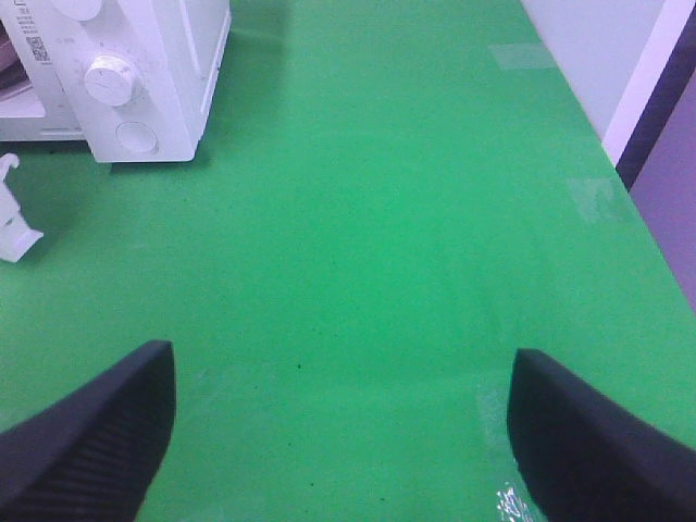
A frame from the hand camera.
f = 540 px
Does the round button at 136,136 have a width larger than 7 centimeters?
Nope.
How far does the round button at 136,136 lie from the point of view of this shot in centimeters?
The range from the camera to the round button at 136,136 is 49.3 centimeters.
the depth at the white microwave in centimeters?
The white microwave lies at roughly 43.1 centimeters from the camera.
